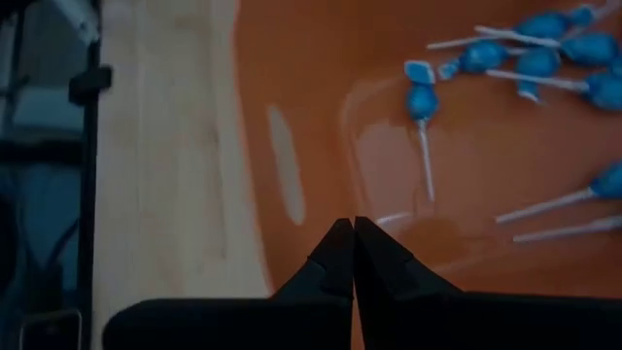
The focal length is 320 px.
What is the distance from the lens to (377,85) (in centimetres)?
22.5

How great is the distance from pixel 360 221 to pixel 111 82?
0.350 meters

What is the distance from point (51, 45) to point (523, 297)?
52.5 cm

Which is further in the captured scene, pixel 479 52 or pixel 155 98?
pixel 155 98

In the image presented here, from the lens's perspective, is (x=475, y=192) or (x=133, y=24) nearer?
(x=475, y=192)

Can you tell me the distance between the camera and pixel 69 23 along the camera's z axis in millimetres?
382

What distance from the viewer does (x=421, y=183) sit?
207 millimetres

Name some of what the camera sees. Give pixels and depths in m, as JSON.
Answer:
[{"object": "blue lollipops", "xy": [423, 101], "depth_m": 0.207}]

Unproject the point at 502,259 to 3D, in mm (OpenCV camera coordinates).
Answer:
(112, 48, 185)

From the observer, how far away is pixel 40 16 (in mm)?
407

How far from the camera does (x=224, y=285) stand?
24.6 centimetres

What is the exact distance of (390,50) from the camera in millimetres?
209

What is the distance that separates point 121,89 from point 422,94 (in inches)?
11.83

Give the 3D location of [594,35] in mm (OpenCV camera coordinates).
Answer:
(165, -84, 184)

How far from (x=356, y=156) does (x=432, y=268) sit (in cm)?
8.9

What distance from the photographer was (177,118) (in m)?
0.295

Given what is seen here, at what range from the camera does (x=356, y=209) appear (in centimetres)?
21.6

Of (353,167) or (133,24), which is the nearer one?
(353,167)
